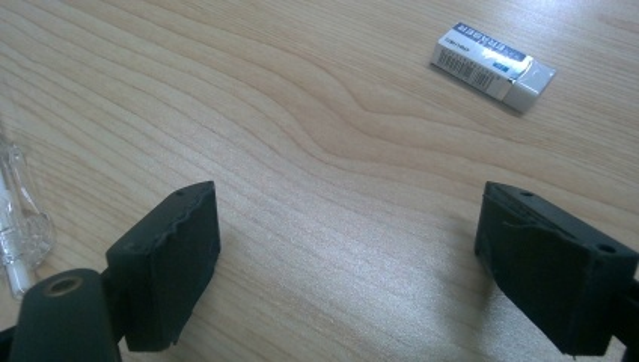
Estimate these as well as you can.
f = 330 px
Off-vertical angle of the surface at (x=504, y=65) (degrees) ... 84 deg
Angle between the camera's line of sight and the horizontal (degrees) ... 62 deg
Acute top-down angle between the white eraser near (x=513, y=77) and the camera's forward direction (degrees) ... 50 deg
